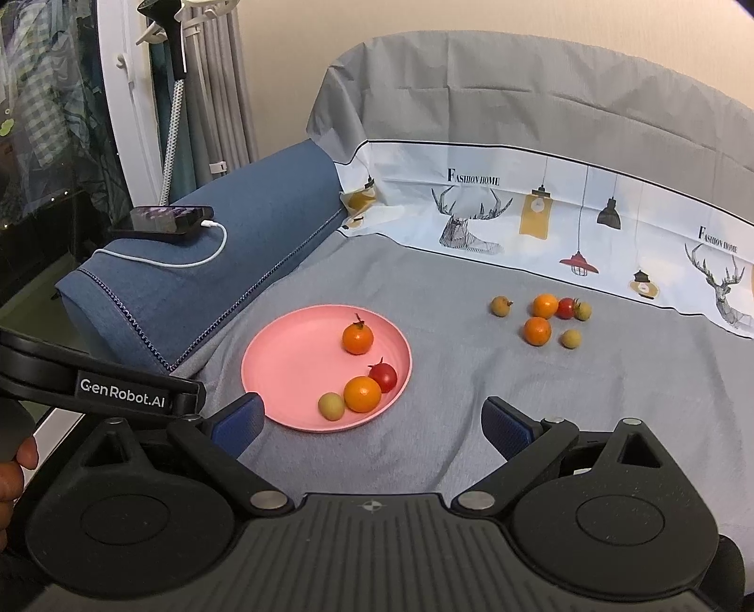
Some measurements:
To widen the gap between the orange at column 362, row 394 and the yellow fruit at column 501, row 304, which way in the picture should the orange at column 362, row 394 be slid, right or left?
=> Left
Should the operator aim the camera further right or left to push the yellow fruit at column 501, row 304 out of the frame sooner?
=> Left
